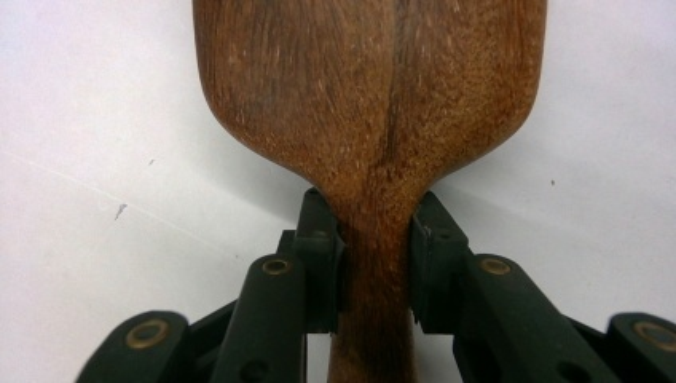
(1) The spot at pixel (168, 64) or the spot at pixel (354, 249): which one is nearer the camera?
Solution: spot at pixel (354, 249)
(2) I'm checking: the spot at pixel (544, 125) further than 7 centimetres from the camera?
Solution: Yep.
(3) Estimate the real-world distance between the spot at pixel (503, 63) and the spot at pixel (640, 296). (in cm)
Solution: 9.3
(4) Between the spot at pixel (354, 249) and the spot at pixel (168, 64), what's the distance? (in cm)
Solution: 8.6
(5) What is the direct line distance between the spot at pixel (544, 125) and the spot at pixel (297, 182)? (in cm)
Solution: 7.9
